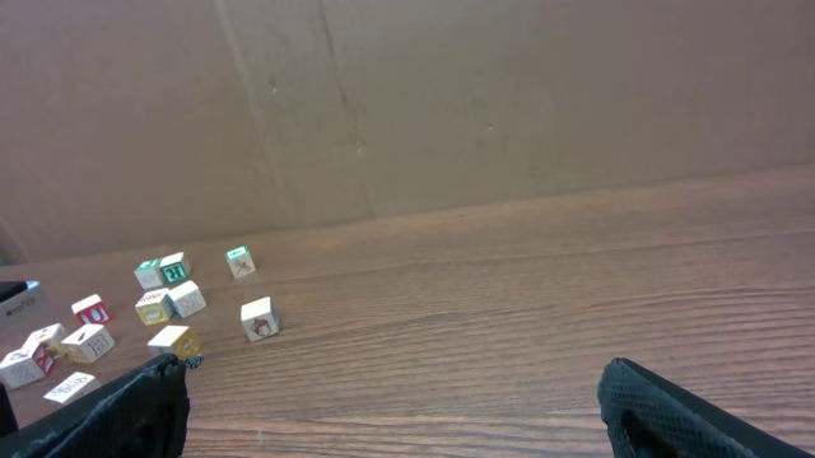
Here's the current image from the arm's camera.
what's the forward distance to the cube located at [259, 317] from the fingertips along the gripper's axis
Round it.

Roughly 27cm ahead of the tips.

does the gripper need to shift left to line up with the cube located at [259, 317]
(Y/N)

Y

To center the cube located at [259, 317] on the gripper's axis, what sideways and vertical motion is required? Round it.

Move 15cm to the left and 18cm down.

